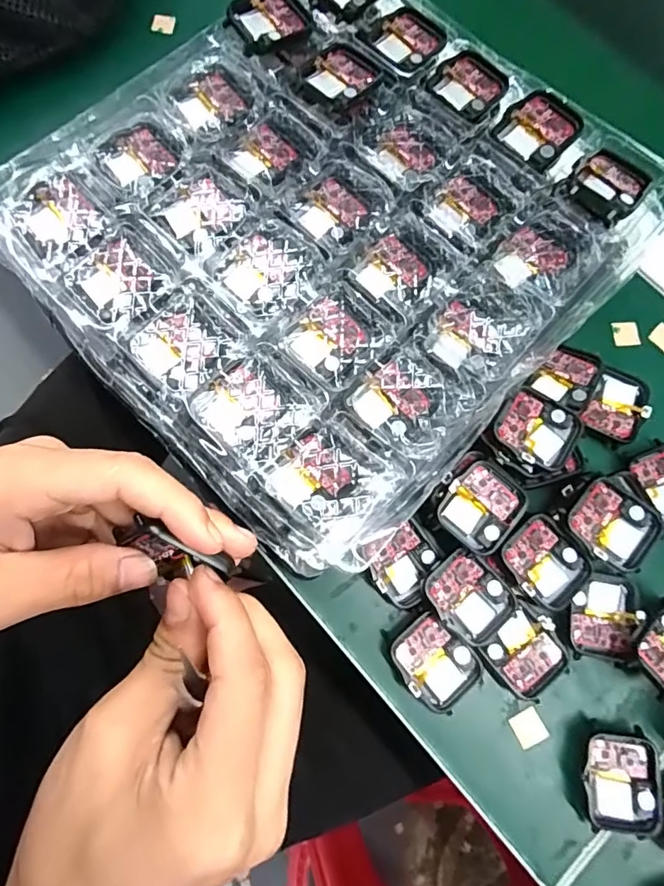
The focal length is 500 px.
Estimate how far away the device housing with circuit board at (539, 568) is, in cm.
26.9
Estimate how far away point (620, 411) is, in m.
0.293
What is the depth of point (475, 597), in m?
0.261
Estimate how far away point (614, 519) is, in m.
0.257
